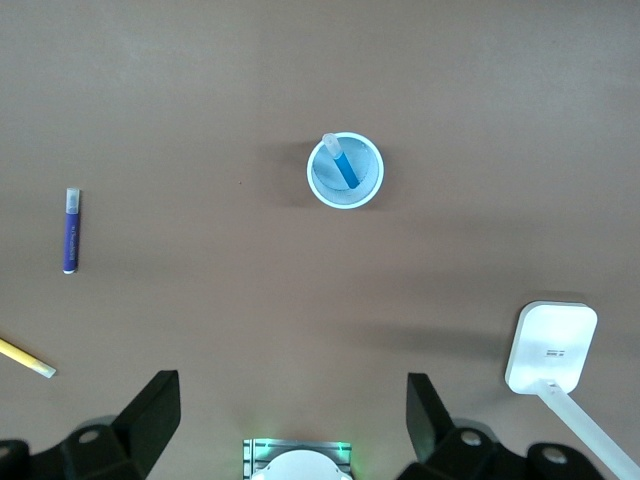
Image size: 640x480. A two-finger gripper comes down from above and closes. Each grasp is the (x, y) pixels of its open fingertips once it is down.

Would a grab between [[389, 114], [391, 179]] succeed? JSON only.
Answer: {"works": false, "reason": "slips"}

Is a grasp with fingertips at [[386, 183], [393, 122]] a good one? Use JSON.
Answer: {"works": false, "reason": "slips"}

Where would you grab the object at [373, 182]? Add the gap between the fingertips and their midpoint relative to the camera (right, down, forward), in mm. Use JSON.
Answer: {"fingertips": [[342, 113], [343, 183]], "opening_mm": 81, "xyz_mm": [24, -110, 462]}

